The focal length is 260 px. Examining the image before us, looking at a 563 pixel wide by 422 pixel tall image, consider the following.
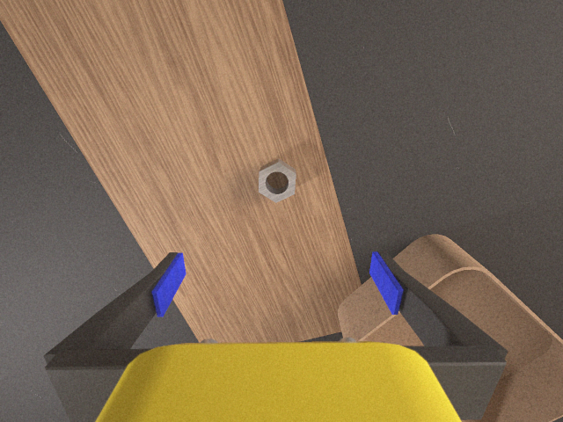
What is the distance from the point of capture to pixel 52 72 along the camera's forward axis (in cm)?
21.5

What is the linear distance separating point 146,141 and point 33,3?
0.12 metres

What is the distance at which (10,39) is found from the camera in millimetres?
207

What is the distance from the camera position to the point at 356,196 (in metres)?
0.25

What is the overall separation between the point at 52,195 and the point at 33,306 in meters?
0.15

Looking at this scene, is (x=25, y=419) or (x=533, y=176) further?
(x=25, y=419)

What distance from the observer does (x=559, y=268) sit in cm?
27.8

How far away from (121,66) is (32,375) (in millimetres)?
423

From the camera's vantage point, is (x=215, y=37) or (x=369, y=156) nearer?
(x=215, y=37)

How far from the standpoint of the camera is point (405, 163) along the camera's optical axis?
0.783 ft

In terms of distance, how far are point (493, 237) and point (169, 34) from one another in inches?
13.68

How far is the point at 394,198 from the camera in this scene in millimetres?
251

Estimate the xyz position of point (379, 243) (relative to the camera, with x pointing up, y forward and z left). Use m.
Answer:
(-0.034, 0.270, -0.101)

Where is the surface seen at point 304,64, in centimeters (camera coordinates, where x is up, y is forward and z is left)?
(11.7, 21.0, -1.9)

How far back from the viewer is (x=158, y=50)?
20.8 cm

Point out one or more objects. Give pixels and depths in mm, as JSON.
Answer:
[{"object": "bin", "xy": [487, 308], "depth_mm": 295}, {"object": "nut", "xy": [277, 192], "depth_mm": 239}]

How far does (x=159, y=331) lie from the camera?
1.052ft

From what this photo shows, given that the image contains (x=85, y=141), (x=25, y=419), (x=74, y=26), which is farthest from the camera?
(x=25, y=419)
